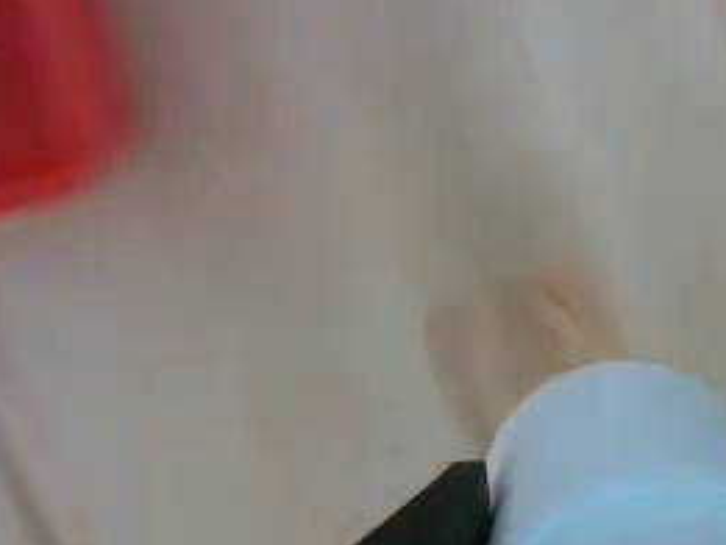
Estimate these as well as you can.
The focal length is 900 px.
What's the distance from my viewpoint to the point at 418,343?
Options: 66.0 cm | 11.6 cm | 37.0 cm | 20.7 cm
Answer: 20.7 cm
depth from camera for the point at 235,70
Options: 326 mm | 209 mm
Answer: 209 mm
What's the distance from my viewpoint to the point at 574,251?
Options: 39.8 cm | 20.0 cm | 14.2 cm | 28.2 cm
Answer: 20.0 cm
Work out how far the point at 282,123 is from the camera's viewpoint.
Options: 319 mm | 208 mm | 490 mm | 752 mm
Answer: 208 mm
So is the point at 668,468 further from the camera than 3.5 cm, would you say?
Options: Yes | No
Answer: Yes
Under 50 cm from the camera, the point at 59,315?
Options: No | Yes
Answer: Yes
